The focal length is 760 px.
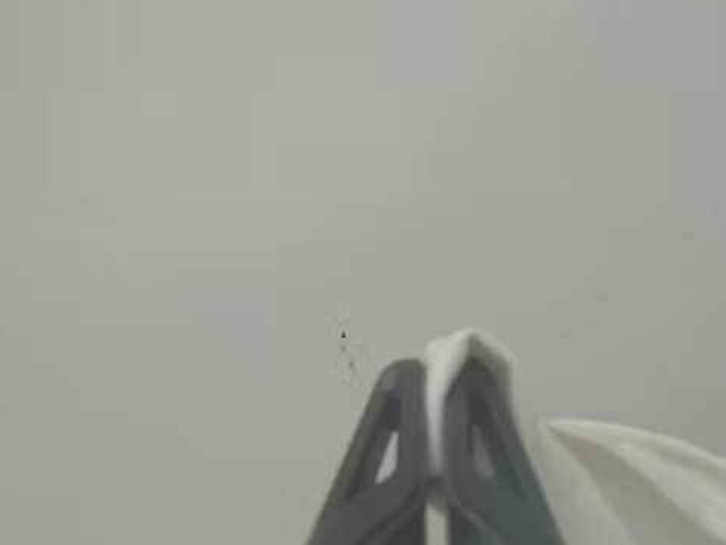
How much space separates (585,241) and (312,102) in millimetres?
268

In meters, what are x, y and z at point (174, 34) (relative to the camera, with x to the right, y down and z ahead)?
(-0.149, -0.192, 0.648)

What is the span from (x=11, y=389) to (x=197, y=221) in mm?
185

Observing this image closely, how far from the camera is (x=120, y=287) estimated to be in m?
0.61

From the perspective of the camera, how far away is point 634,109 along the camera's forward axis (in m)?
0.69

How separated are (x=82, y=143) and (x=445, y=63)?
1.002 feet

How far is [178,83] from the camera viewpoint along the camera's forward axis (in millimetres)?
643

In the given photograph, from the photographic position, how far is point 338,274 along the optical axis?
637mm

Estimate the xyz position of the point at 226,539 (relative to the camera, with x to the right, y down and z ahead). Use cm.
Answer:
(-10.6, 20.8, 59.5)

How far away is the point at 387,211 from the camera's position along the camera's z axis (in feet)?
2.13

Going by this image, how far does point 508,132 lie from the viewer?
67.4cm

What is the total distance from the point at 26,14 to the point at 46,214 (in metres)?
0.16

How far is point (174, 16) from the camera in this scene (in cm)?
64.8

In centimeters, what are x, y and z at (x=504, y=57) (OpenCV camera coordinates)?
(12.8, -19.4, 68.1)

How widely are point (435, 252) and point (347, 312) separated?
0.09m

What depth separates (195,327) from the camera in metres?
0.62

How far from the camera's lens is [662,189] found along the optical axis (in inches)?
27.07

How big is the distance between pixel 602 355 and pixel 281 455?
292mm
